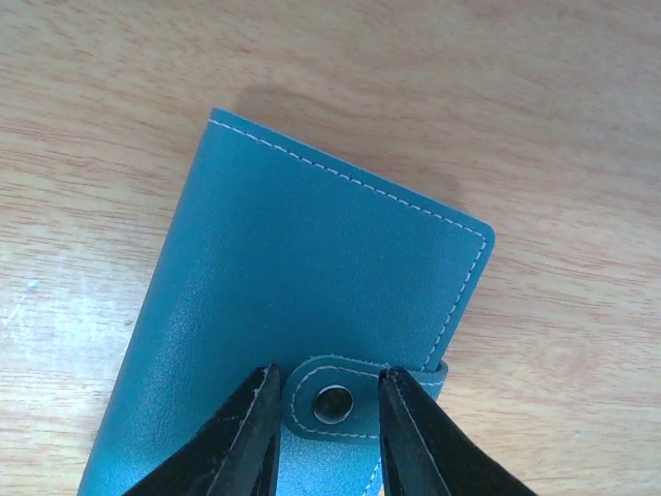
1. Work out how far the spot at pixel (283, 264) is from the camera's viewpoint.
Roughly 9.1 cm from the viewpoint.
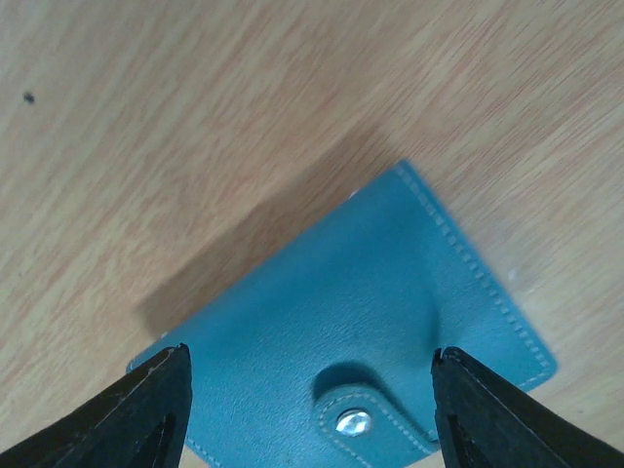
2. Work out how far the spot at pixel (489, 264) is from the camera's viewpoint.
Roughly 11.5 cm from the viewpoint.
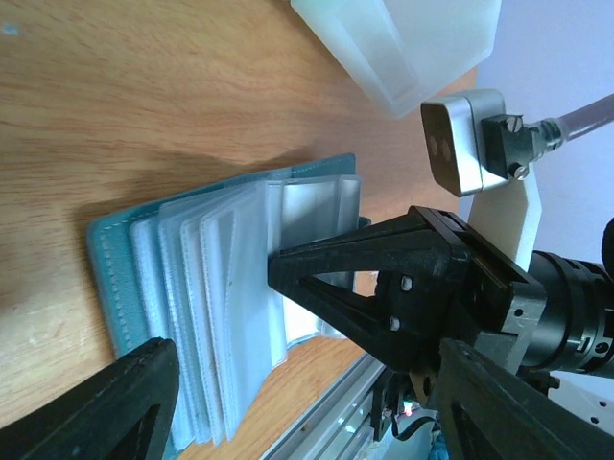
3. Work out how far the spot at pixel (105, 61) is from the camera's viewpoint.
Roughly 11.0 cm from the viewpoint.
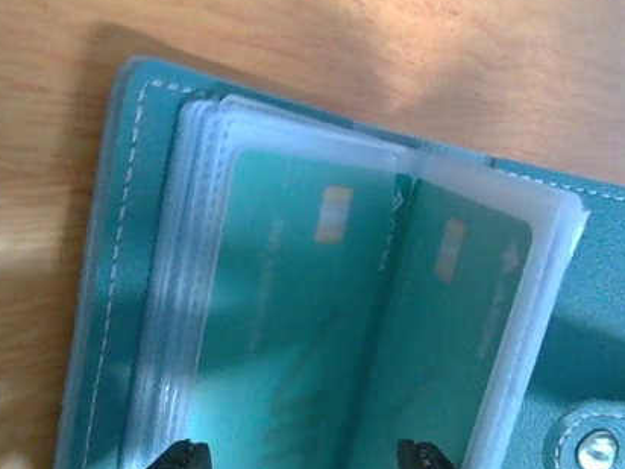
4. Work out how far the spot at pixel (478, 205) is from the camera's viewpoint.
Roughly 10.2 cm from the viewpoint.
